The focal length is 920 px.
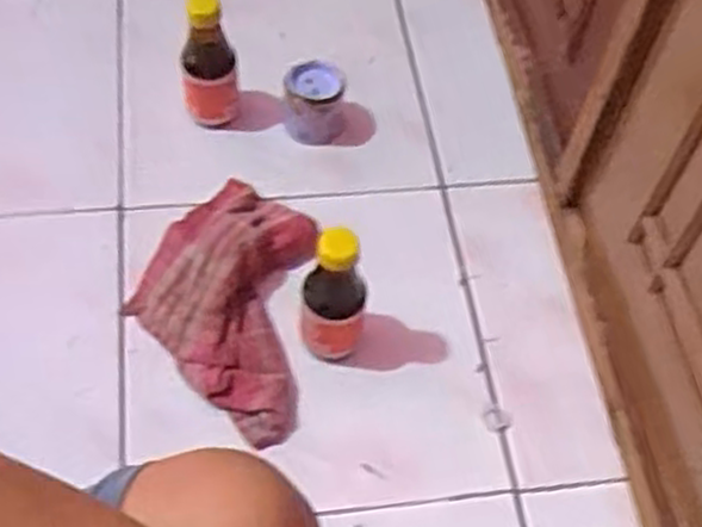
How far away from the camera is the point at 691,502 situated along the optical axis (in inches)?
27.40

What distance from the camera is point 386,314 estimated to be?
830 millimetres

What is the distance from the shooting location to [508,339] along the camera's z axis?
812mm

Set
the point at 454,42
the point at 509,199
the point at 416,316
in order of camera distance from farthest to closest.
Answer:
the point at 454,42 → the point at 509,199 → the point at 416,316

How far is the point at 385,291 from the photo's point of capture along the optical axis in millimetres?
840

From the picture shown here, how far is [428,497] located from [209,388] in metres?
0.20

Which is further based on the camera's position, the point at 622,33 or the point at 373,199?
the point at 373,199

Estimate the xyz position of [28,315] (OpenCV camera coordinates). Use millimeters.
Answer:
(-295, 47, 841)

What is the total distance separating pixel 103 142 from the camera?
112.6 cm

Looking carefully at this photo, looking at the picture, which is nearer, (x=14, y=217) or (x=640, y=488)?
(x=640, y=488)

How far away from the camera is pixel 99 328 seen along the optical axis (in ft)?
2.69

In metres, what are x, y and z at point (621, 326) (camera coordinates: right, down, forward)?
(0.224, 0.052, 0.764)

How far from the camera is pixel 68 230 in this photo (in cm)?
88.2

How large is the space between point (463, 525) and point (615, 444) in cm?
14.8

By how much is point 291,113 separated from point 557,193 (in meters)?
0.28

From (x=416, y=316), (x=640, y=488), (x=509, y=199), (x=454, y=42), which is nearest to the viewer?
(x=640, y=488)

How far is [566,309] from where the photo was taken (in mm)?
826

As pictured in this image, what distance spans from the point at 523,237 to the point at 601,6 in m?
0.23

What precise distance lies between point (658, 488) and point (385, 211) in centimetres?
35.4

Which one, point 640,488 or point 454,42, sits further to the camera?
point 454,42

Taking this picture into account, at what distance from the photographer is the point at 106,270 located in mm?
843

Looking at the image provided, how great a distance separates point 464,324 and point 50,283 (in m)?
0.38

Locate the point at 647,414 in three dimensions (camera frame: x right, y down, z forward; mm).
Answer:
(238, 121, 741)
